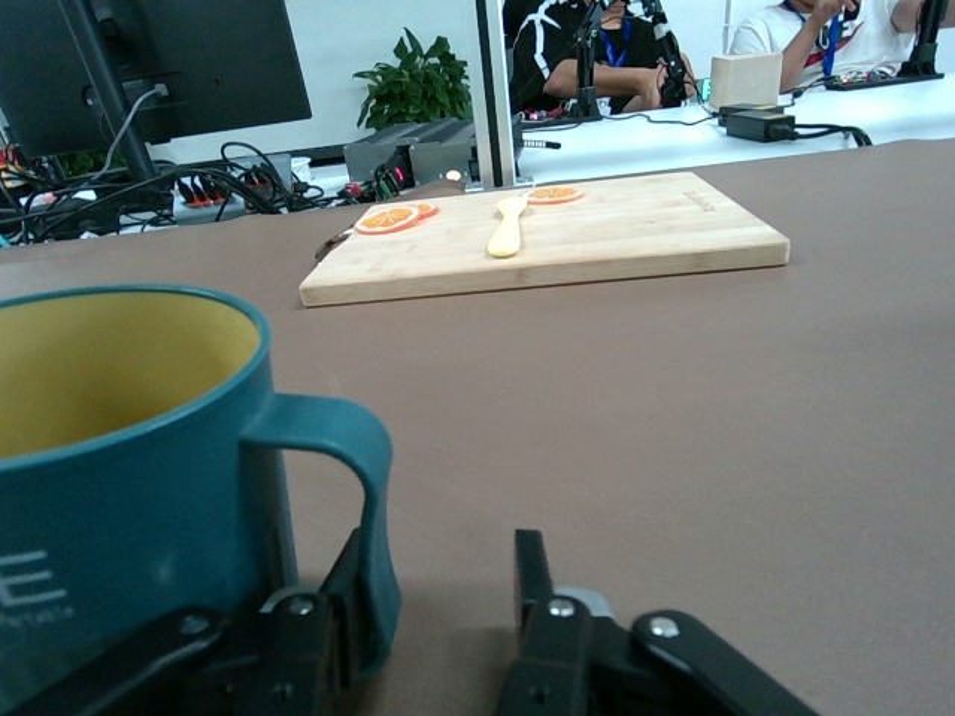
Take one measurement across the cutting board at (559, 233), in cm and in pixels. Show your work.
Actual span ≈ 32.4 cm
Opposite edges: (329, 254), (753, 217)
Span in pixels = √((753 − 329)² + (254 − 217)²) = 426 px
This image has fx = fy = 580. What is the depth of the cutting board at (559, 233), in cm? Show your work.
Depth = focal length × actual span / span in pixels = 580 × 32.4 / 426 = 44.1 cm
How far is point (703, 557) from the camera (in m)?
0.18
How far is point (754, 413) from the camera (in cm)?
24.0
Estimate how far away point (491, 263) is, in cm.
39.7
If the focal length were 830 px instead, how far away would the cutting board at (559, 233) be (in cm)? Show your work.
Depth = focal length × actual span / span in pixels = 830 × 32.4 / 426 = 63.1 cm
